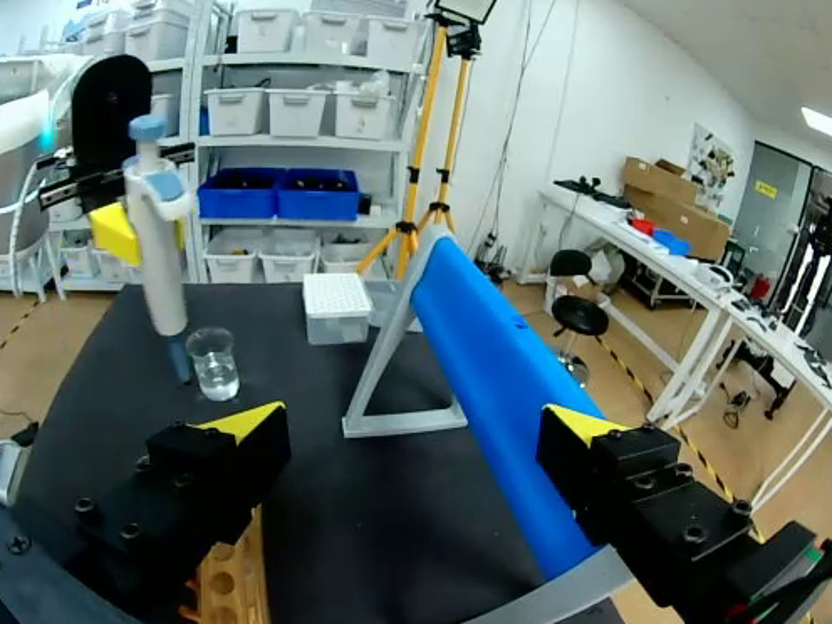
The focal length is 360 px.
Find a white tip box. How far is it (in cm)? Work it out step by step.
Position in the image: (338, 304)
Opposite edges: (306, 309), (373, 309)
Size in pixels = 373 - 306 = 67 px
Physical size ≈ 10.6 cm
Distance = focal length · physical size / size in pixels = 360 · 10.6 / 67 = 57.0 cm
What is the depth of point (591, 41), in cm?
211.5
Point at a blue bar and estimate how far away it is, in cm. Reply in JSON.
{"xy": [494, 379], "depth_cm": 19.1}
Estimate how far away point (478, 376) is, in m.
0.204
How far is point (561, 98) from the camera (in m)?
2.317
